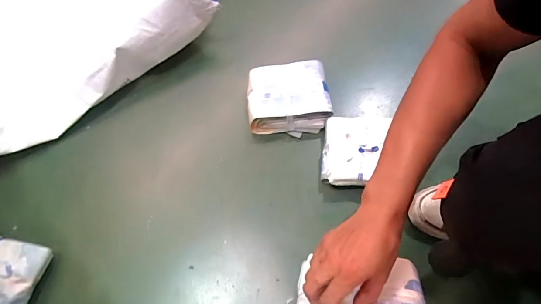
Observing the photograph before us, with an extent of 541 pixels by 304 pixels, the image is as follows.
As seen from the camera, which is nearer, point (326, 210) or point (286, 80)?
point (326, 210)

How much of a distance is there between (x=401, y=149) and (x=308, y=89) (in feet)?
1.112

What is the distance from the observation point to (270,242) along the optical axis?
633 millimetres

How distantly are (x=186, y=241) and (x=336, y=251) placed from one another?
34.1cm

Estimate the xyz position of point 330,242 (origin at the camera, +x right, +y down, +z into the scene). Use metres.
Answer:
(0.074, 0.112, 0.414)

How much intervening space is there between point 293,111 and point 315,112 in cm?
4.4

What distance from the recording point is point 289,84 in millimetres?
713

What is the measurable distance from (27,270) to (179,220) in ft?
0.863

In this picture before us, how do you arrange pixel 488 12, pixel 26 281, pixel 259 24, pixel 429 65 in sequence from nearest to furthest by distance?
1. pixel 488 12
2. pixel 429 65
3. pixel 26 281
4. pixel 259 24

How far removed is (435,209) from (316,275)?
0.313 metres

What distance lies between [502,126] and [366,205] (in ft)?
1.875

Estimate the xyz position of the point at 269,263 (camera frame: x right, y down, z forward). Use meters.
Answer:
(-0.002, 0.206, 0.621)

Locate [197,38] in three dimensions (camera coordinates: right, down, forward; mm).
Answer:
(-182, -287, 845)

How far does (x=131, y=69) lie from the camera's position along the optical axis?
2.520 ft

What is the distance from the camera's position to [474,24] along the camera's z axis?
364mm

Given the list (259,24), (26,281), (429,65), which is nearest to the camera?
(429,65)

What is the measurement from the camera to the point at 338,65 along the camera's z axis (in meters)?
1.464

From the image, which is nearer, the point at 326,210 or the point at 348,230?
the point at 348,230

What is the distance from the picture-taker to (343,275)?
0.375 metres

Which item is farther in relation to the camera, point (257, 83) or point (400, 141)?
point (257, 83)

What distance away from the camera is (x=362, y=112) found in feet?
2.429

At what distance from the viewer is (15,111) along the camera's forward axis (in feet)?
2.275

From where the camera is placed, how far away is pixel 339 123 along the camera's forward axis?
68.2cm
